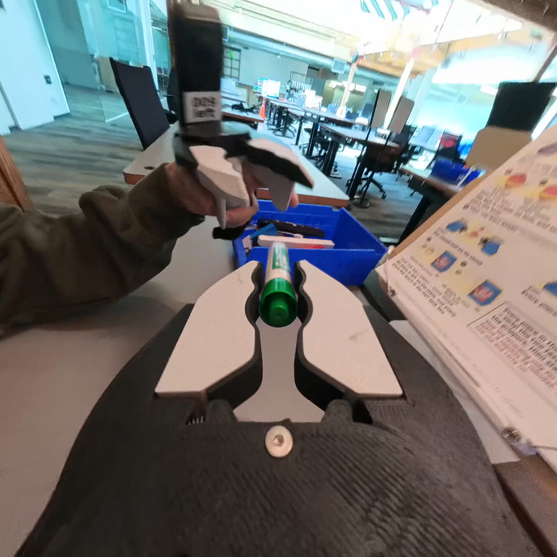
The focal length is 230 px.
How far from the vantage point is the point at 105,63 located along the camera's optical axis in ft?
13.569

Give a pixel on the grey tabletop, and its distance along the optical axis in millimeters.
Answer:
(60, 376), 277 millimeters

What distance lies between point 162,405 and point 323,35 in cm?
723.2

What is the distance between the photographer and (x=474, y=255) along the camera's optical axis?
0.300 meters

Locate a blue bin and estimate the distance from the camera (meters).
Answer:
(355,241), 0.564 meters

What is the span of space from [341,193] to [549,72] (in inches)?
286.11

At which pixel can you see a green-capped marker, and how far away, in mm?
(277, 289), 107 mm

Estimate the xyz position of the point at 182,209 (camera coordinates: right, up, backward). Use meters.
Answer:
(-0.113, 0.081, -0.276)

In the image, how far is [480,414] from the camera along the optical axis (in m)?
0.334

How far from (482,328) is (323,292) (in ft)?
0.897

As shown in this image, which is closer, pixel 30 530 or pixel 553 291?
pixel 30 530

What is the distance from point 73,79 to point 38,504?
613.0 cm

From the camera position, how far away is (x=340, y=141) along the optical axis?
10.876 ft

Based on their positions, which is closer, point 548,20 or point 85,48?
point 85,48

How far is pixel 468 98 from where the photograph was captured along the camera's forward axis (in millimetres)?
4775

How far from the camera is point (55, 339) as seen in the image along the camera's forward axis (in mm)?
310

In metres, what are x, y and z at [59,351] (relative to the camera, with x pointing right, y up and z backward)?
(-0.281, -0.094, -0.300)

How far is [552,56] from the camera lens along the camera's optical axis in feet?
14.587

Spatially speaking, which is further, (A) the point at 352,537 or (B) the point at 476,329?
(B) the point at 476,329

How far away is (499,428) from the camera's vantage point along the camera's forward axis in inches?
8.67
